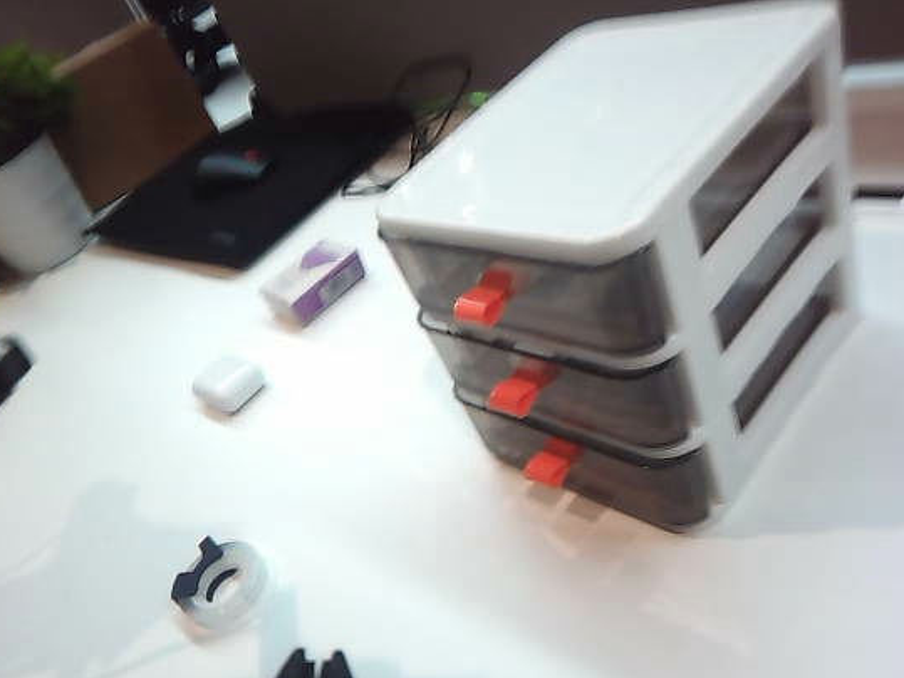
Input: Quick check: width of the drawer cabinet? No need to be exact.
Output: 207 millimeters
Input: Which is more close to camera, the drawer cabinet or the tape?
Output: the drawer cabinet
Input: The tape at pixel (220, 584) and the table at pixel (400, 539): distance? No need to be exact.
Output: 107 millimeters
